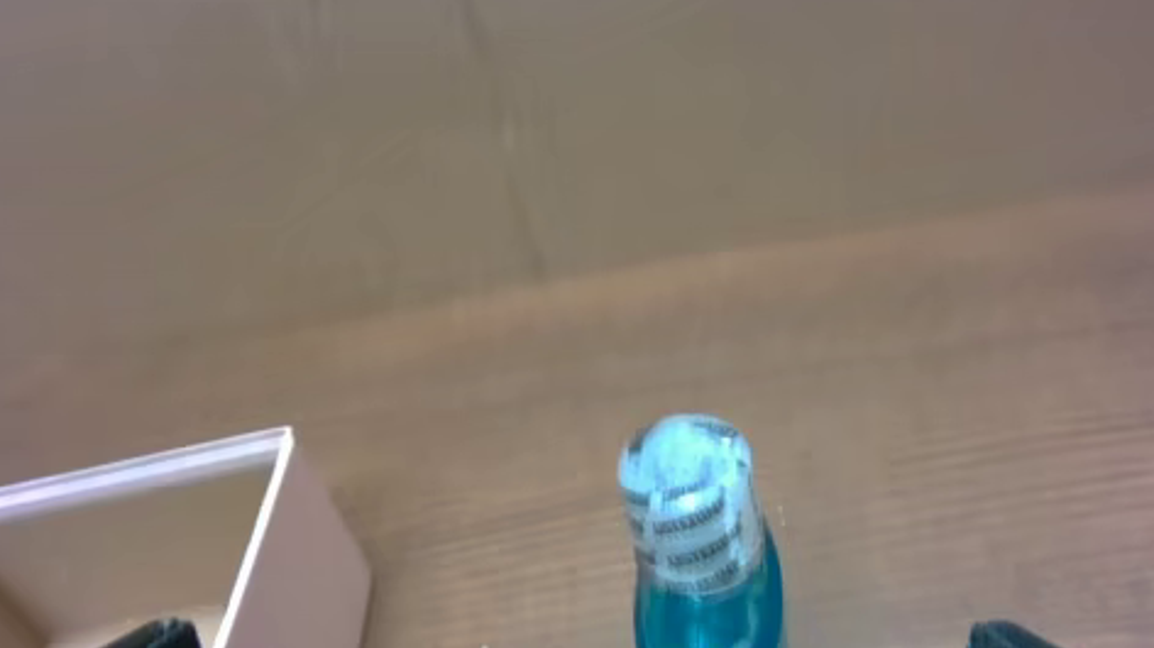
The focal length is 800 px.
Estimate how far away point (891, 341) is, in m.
0.479
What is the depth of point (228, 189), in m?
0.607
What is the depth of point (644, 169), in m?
0.580
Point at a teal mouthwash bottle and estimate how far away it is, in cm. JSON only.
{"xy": [710, 575], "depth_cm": 18.5}
